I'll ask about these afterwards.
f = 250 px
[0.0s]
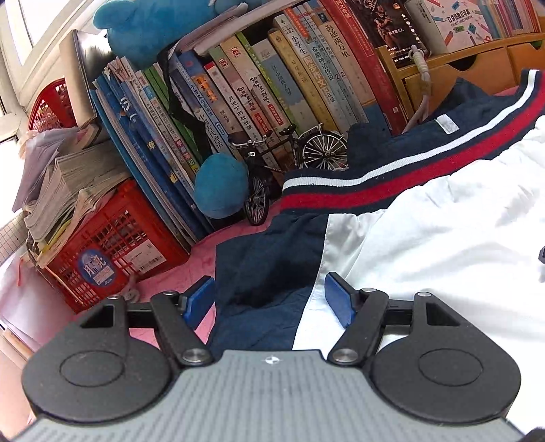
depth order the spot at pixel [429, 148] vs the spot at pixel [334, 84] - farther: spot at pixel [334, 84]
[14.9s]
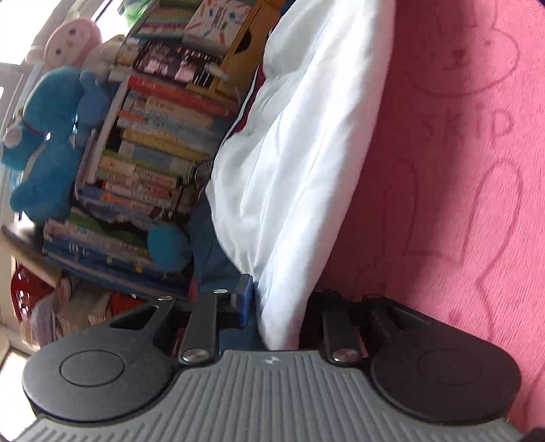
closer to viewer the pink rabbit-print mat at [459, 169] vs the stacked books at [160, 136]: pink rabbit-print mat
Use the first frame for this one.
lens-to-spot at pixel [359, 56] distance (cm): 26
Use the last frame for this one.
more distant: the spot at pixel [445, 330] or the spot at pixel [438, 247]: spot at pixel [438, 247]
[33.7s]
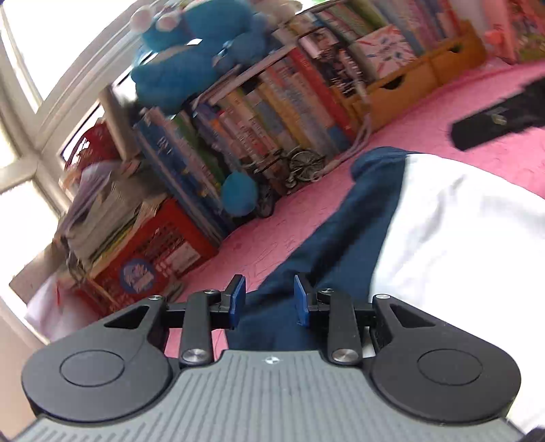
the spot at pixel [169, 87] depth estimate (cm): 39
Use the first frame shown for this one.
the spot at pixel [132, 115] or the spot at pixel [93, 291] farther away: spot at pixel [93, 291]
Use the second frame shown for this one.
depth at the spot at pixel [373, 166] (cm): 13
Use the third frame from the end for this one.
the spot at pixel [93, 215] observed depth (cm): 28
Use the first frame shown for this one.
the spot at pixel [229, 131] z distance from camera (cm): 32
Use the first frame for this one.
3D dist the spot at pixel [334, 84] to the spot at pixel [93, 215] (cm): 37
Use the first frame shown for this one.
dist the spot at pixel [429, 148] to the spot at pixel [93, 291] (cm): 55
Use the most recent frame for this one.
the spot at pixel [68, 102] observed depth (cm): 49
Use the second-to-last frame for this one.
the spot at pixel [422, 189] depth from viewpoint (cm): 10
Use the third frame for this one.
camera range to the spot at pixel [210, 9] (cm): 35
